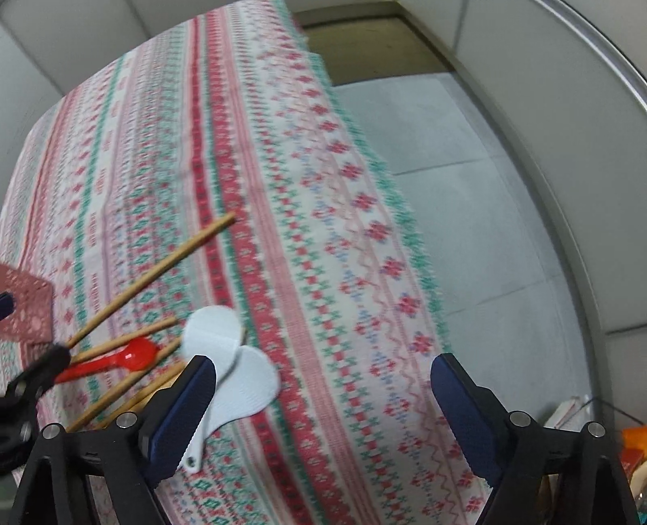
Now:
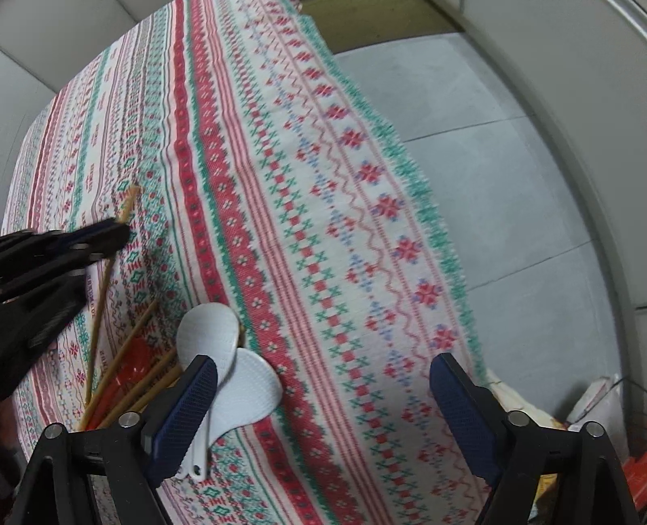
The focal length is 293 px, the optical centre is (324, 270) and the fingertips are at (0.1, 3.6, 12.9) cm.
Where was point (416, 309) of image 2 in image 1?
[398, 318]
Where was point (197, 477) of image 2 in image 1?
[190, 469]
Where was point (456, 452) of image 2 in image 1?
[434, 445]
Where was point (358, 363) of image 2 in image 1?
[348, 362]
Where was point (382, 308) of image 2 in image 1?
[370, 316]
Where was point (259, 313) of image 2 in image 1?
[261, 316]
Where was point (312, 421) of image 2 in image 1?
[305, 414]
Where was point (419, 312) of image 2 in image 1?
[400, 320]
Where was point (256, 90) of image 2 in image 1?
[268, 120]
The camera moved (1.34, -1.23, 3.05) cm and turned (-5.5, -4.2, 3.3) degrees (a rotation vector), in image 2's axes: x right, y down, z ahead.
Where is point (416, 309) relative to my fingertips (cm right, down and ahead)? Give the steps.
Match in image 1: (398, 318)
Lens distortion: small
Without the rotation = (398, 318) rotated by (5.5, 4.2, -3.3) degrees = (422, 285)
Parallax in y = 285 − 309 = -24 px
Pixels from centre = 285 − 270 = 15 px
Depth = (focal length × move down − pixels from centre × move ahead) ÷ parallax = (293 × (-1.23) − 15 × 3.05) ÷ (-24) = (-360.39 − 45.75) ÷ (-24) = -406.14 ÷ (-24) = 16.9 cm
Right of the camera ≈ 5.5 cm
Down from the camera ≈ 2.4 cm
Offset = (right, down, depth) − fingertips = (5.5, 2.4, 16.9) − (0.1, 3.6, 12.9) = (5.4, -1.2, 4.0) cm
Between the fingers? no
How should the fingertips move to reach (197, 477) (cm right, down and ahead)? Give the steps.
Match in image 1: (190, 469)
Lens distortion: too large to triangulate
Depth by eye ≈ 16.9 cm
Right of the camera ≈ -9.9 cm
Down from the camera ≈ 16.1 cm
Offset = (right, down, depth) − fingertips = (-9.9, 16.1, 16.9) − (0.1, 3.6, 12.9) = (-10.0, 12.5, 4.0) cm
Between the fingers? no
